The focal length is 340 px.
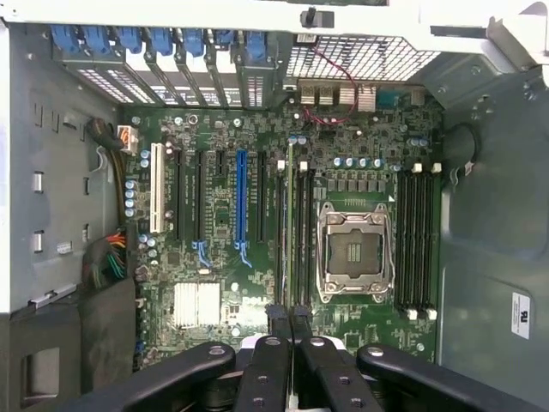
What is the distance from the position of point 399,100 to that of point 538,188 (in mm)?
163

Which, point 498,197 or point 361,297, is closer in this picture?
point 498,197

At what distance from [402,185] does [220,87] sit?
0.20 m

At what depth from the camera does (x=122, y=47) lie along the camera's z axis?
22.6 cm

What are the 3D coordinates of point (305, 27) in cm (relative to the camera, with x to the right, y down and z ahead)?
(1.8, -10.4, 19.2)

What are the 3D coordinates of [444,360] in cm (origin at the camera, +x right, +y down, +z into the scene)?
(17.4, 15.4, 34.1)

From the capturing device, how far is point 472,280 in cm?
30.0

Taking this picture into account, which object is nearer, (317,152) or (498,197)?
(498,197)

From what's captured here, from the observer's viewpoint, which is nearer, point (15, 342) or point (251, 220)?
point (15, 342)

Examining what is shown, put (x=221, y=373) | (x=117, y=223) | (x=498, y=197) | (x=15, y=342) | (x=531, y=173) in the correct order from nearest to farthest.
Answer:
(x=221, y=373)
(x=15, y=342)
(x=531, y=173)
(x=498, y=197)
(x=117, y=223)

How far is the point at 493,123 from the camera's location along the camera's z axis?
272 millimetres

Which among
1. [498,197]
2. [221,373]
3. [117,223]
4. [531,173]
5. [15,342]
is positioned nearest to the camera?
[221,373]

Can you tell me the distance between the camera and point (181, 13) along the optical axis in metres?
0.19

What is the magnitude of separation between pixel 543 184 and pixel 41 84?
33.1 cm

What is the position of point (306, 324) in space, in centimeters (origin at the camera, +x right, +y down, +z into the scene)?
(1.3, 4.5, 13.2)

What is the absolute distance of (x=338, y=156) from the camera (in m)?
0.34

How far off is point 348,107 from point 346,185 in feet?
0.25

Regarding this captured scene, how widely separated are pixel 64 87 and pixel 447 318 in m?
0.39

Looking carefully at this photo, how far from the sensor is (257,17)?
0.19 meters

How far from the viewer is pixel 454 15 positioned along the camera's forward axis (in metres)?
0.21

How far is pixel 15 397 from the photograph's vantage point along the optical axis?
0.19 m

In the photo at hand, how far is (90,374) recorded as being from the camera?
9.26 inches

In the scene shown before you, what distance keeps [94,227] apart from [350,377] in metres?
0.27
